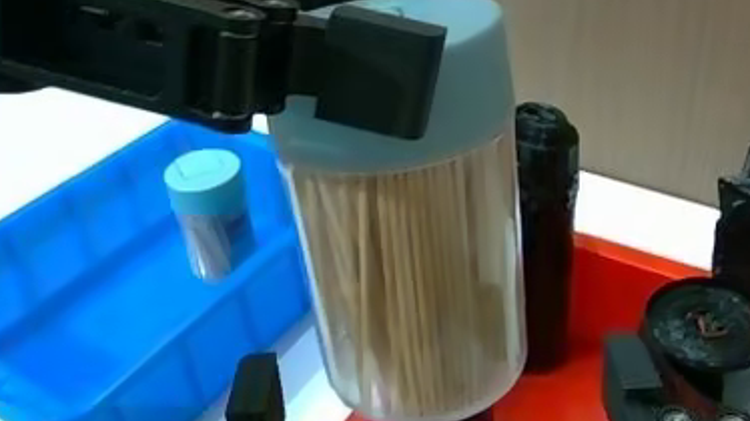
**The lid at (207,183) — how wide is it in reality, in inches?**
1.9 in

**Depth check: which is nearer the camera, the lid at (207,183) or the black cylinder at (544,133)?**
The black cylinder

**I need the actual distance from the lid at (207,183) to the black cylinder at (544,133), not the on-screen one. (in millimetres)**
227 mm

